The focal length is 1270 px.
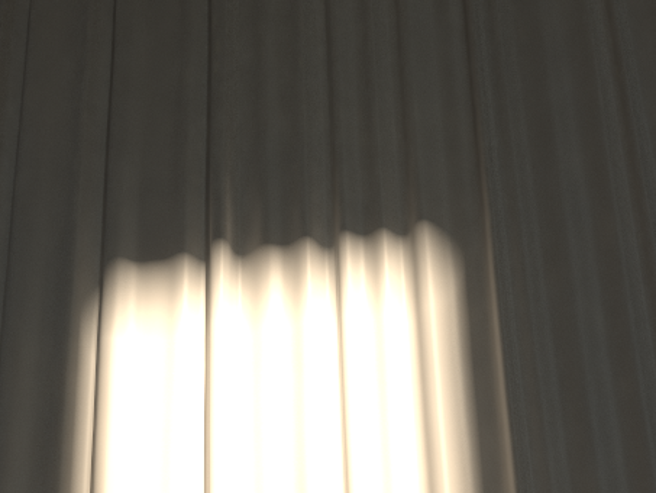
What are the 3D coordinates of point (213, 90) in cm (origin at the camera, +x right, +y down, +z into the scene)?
(-62, -83, 690)

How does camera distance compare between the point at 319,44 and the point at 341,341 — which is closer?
the point at 341,341

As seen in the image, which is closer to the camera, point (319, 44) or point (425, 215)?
point (425, 215)

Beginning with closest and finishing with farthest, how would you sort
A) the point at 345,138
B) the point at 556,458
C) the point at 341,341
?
the point at 556,458 < the point at 341,341 < the point at 345,138

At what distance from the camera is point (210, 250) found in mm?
6433

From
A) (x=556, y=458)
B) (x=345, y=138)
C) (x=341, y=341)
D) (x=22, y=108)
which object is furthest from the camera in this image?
(x=22, y=108)

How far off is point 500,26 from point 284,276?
1.72m

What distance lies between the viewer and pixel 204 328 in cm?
634

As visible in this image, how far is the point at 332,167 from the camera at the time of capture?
6.62 m

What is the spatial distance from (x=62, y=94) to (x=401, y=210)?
6.95 feet

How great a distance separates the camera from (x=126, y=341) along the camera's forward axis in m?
6.32

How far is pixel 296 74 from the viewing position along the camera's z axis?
6.87 meters

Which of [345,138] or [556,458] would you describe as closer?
[556,458]

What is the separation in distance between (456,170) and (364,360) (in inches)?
43.4

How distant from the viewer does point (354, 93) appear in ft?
22.2

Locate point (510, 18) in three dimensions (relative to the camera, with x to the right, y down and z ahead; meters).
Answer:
(0.93, -1.17, 6.81)

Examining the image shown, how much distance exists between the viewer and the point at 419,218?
631cm

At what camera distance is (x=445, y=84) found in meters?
6.70

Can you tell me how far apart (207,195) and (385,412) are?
1599 millimetres

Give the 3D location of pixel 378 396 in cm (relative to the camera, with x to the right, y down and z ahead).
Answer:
(23, 70, 595)

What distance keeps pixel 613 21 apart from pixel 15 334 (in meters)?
3.40

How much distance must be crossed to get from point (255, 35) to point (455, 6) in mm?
1083

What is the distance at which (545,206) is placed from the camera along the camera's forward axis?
20.5 feet
